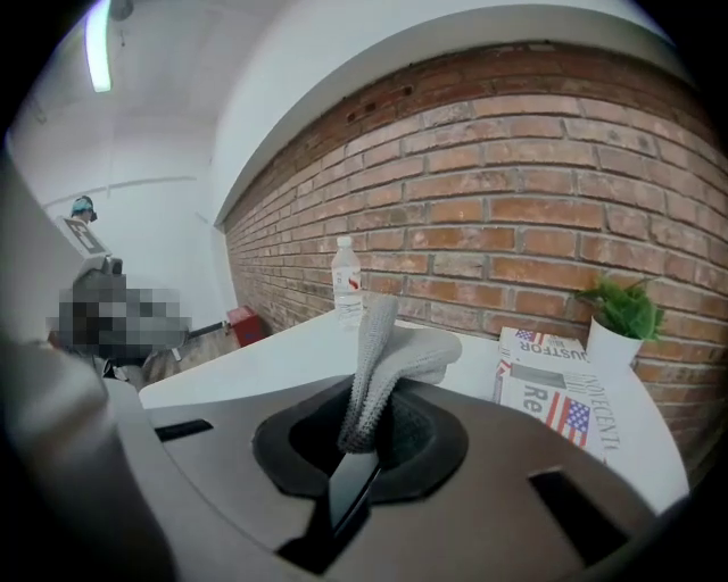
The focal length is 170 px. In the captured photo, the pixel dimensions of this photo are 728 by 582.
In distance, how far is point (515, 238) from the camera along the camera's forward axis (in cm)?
26.0

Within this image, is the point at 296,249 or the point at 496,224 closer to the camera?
the point at 496,224

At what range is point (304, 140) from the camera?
55.9cm

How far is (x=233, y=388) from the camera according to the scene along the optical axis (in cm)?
23.2

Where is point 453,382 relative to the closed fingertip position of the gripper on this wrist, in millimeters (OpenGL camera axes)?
(146, -94, -129)

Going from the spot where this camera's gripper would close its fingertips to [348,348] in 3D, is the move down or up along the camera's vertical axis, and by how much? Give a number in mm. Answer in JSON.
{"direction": "down", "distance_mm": 72}

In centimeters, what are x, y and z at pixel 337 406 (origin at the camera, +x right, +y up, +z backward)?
(-1.4, -5.8, -7.5)

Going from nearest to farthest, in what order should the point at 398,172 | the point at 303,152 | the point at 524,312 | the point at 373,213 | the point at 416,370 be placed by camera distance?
the point at 416,370 < the point at 524,312 < the point at 398,172 < the point at 373,213 < the point at 303,152

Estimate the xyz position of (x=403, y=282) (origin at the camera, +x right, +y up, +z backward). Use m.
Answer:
(0.099, 0.019, -0.440)

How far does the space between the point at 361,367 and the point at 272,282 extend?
108.7cm

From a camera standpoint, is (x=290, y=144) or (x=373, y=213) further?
(x=290, y=144)

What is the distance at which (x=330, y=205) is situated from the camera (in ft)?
1.779

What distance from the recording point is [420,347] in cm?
9.6

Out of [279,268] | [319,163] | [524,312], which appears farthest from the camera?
[279,268]

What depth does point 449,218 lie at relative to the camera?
13.10 inches

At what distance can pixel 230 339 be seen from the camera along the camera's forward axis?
1.784 m

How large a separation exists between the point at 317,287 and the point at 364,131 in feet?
1.871

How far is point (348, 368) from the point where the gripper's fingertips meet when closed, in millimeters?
207

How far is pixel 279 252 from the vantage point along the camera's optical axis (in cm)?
85.9

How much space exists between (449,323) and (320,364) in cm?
30.4

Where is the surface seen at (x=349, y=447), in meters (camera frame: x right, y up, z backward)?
(-0.008, -0.087, -0.075)

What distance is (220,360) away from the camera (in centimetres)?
29.7

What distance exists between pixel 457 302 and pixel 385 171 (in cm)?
37.7

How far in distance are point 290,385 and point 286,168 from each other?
88.4 cm

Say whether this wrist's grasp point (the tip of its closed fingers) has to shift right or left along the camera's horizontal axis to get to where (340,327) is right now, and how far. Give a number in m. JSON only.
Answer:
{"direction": "left", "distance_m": 0.058}

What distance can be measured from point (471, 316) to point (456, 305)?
4.2 cm

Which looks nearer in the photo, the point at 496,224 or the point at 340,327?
the point at 496,224
